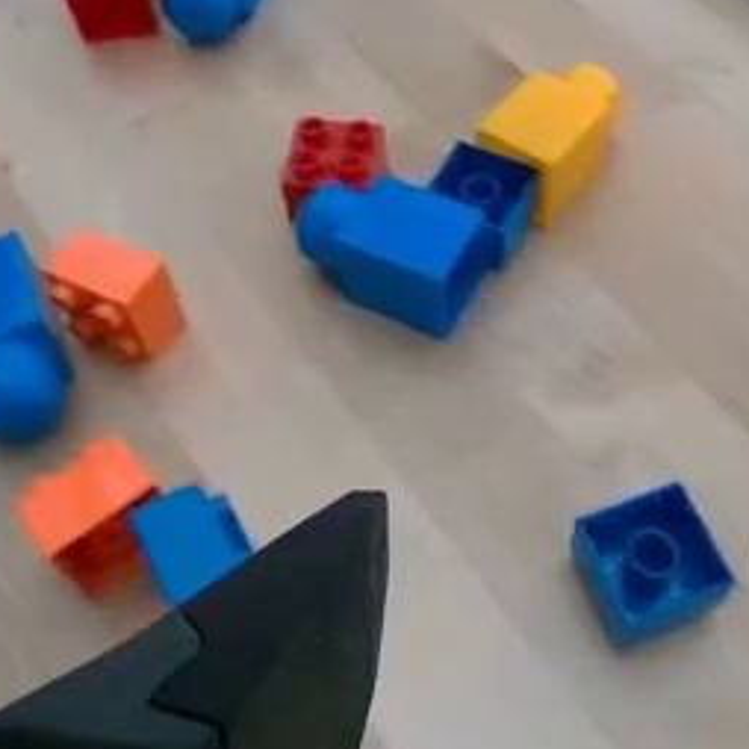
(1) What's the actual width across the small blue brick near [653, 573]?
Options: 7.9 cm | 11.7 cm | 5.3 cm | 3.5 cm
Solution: 3.5 cm
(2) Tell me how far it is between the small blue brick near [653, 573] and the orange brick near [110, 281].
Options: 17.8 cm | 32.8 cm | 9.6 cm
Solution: 17.8 cm
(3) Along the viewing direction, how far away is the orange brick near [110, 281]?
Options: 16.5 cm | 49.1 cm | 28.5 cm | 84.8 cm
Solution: 28.5 cm
